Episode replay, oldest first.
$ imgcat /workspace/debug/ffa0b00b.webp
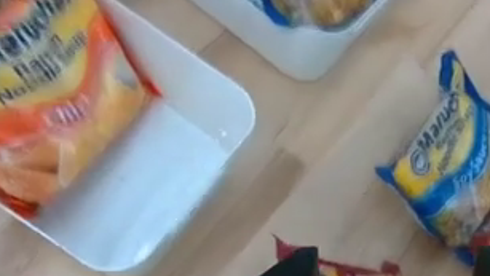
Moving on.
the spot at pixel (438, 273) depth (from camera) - 38.7cm
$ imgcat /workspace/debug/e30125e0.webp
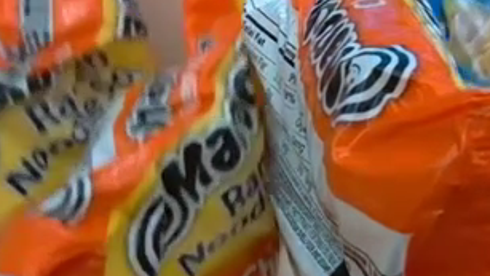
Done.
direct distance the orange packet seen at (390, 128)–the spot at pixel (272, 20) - 5.0cm
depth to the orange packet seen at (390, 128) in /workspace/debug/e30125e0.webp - 6.3cm
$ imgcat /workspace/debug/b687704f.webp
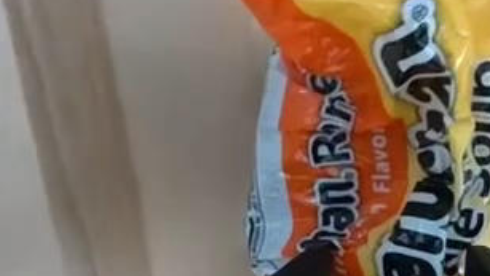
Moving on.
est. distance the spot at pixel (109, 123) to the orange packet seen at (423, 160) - 5.9cm
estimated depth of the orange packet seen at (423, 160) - 8.9cm
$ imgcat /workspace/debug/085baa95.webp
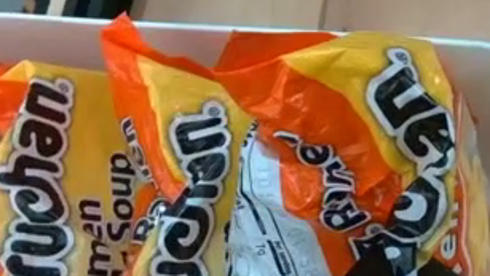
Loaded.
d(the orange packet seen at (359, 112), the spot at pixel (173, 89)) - 5.0cm
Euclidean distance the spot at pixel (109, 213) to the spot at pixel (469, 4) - 17.5cm
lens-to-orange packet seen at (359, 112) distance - 11.1cm
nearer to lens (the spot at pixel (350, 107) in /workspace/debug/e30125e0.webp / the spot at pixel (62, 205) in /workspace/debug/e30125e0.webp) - the spot at pixel (350, 107) in /workspace/debug/e30125e0.webp
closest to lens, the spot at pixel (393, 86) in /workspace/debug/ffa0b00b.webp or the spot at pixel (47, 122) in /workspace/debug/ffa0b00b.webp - the spot at pixel (47, 122) in /workspace/debug/ffa0b00b.webp
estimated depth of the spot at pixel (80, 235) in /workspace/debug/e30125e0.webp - 10.1cm
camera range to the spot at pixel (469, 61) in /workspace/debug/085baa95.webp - 13.7cm
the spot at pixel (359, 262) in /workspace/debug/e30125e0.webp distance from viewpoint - 7.1cm
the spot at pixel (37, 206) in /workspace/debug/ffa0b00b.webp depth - 33.4cm
